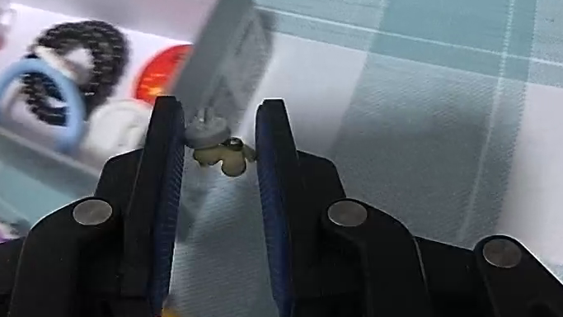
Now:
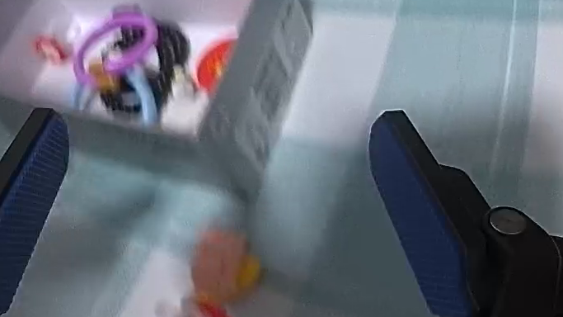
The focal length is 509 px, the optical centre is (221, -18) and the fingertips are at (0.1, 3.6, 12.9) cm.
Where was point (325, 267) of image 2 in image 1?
out of view
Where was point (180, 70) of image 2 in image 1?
[116, 82]
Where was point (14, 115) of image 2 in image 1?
out of view
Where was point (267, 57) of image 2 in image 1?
[216, 84]
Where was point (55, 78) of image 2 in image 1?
out of view
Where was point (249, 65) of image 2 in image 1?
[195, 90]
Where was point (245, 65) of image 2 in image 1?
[190, 89]
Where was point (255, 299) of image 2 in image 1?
out of view
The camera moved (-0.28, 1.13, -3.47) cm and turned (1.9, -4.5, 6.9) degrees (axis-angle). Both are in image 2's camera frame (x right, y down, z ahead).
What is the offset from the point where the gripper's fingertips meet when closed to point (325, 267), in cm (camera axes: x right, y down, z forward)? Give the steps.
In image 1: out of view, so can't triangulate
Estimated depth: about 17.7 cm
Right of the camera: about 4.1 cm
Down from the camera: about 11.3 cm
From the fingertips = (right, down, depth) - fingertips = (4.1, 11.3, 17.7) - (0.1, 3.6, 12.9) = (4.0, 7.7, 4.8) cm
Would the fingertips close on that exact spot? no
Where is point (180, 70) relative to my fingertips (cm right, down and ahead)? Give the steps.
In image 1: (116, 82)
Lens distortion: small
With the camera's turn undone = (116, 82) rotated by (-1.9, 4.5, -6.9) degrees = (170, 108)
Disparity in y = 108 - 70 = 38 px
Pixels from centre = 108 - (-18) = 126 px
Depth = (focal length * move down - pixels from centre * move ahead) / disparity = (509 * 1.13 - 126 * (-3.47)) / 38 = (575.17 - (-437.22)) / 38 = 1012.39 / 38 = 26.6 cm
Right of the camera = (x - centre x) * depth / focal length = (180 - 221) * 26.6 / 509 = -2.1 cm
Down from the camera = (y - centre y) * depth / focal length = (70 - (-18)) * 26.6 / 509 = 4.6 cm
From the fingertips = (right, down, depth) - fingertips = (-2.1, 4.6, 26.6) - (0.1, 3.6, 12.9) = (-2.2, 1.0, 13.7) cm
Would the fingertips close on that exact spot? no
